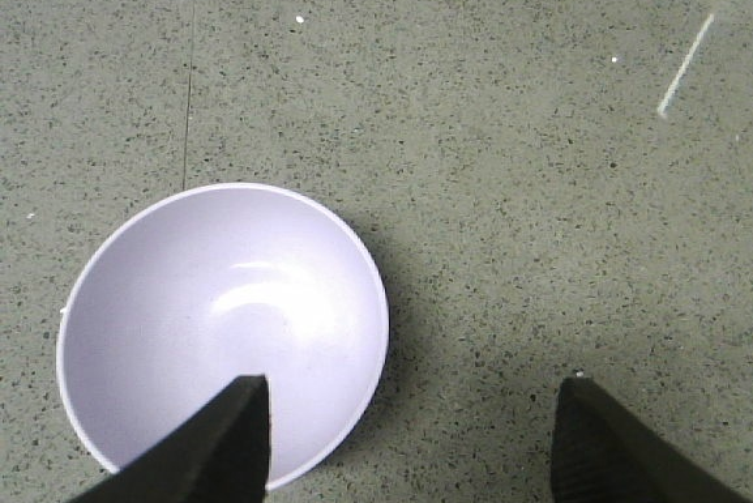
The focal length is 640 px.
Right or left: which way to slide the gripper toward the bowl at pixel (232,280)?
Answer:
left
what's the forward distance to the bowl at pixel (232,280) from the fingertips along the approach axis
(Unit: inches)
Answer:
7.4
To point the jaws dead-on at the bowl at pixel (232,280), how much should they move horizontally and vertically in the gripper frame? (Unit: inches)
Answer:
left by 3.4 and down by 1.9
